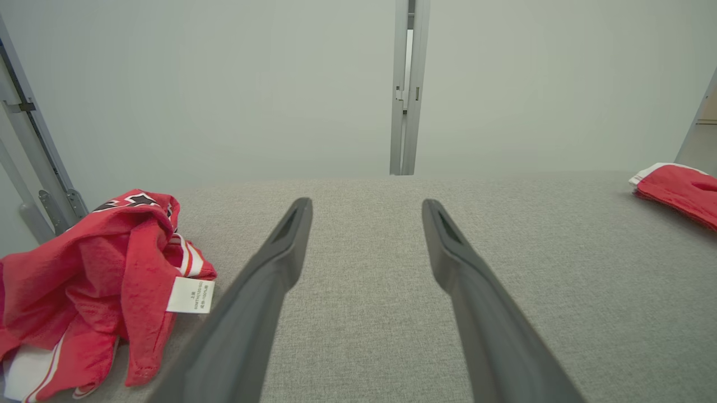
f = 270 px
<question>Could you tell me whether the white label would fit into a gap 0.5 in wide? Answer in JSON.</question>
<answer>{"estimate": false}</answer>
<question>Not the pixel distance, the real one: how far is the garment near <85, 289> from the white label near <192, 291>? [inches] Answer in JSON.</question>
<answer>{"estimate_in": 3.0}</answer>
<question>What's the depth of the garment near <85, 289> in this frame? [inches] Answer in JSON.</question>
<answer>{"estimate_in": 7.8}</answer>
